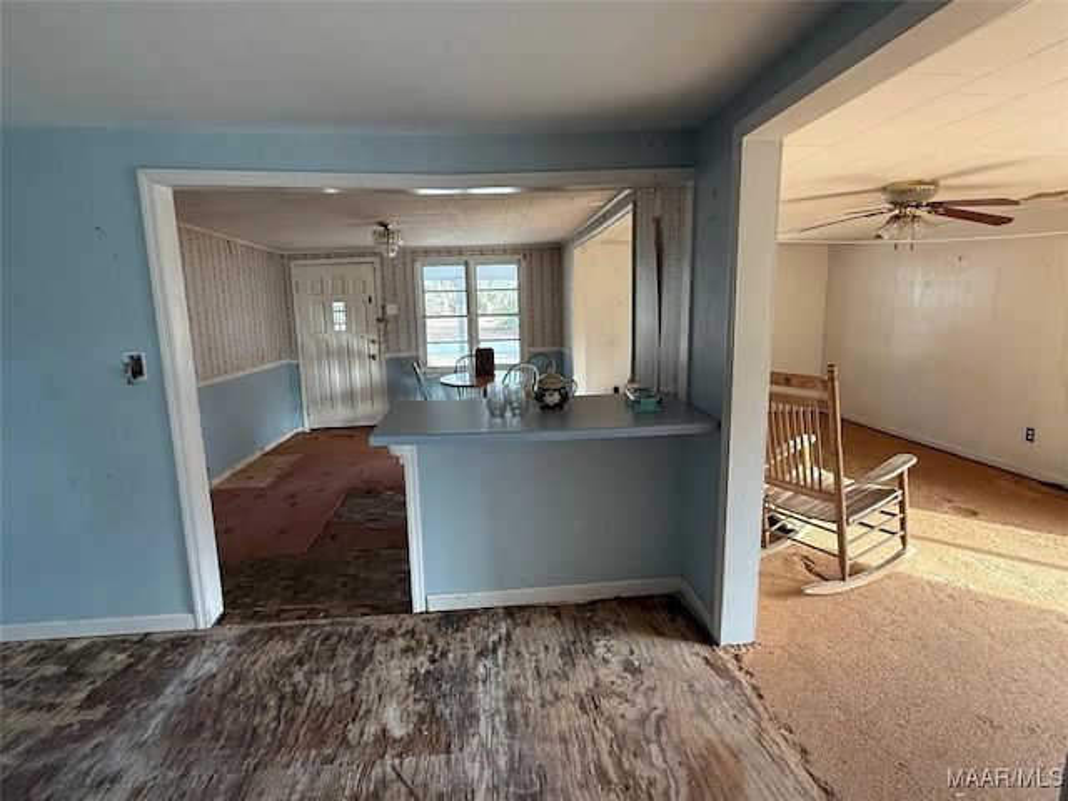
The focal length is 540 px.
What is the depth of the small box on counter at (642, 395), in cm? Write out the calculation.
Edge pixels: (626, 397), (661, 397)
Physical span ~ 15.1 cm
Apparent span = 661 - 626 = 35 px
Distance = focal length * physical span / apparent span = 540 * 15.1 / 35 = 233.0 cm
